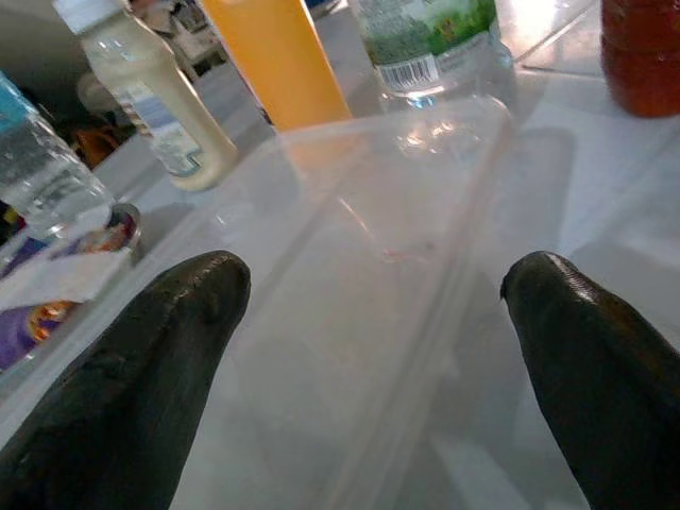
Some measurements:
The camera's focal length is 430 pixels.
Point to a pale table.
column 553, row 227
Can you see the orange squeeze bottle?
Yes.
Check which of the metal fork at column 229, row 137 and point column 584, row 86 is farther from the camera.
No metal fork visible.
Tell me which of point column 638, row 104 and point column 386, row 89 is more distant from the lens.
Point column 386, row 89.
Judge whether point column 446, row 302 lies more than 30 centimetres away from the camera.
No.
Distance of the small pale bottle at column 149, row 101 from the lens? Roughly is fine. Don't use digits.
Twenty-seven centimetres.
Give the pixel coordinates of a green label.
column 430, row 44
